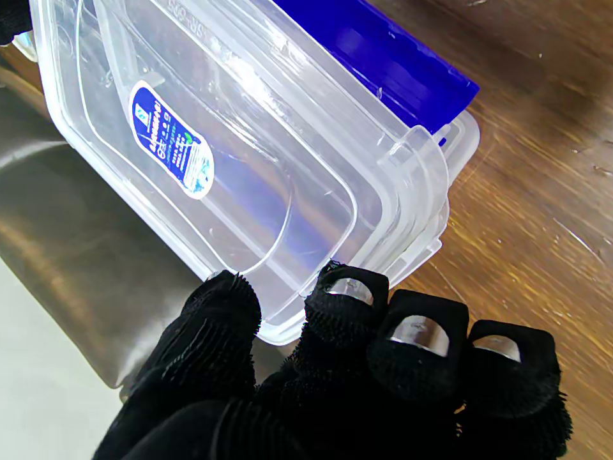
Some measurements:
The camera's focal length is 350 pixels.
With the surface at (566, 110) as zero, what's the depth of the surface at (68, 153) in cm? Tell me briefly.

Roughly 44.6 centimeters.

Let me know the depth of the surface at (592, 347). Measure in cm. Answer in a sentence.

Its depth is about 17.9 centimeters.

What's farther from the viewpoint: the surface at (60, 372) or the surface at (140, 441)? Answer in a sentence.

That would be the surface at (60, 372).

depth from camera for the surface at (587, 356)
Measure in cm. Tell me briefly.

Looks like 18.4 centimeters.

